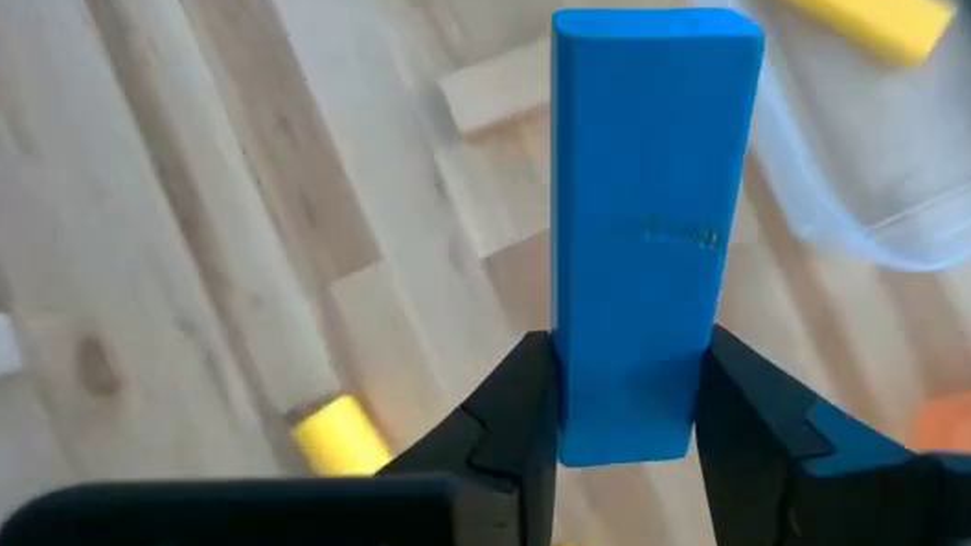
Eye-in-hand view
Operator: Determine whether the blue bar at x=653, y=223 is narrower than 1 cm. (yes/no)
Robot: No.
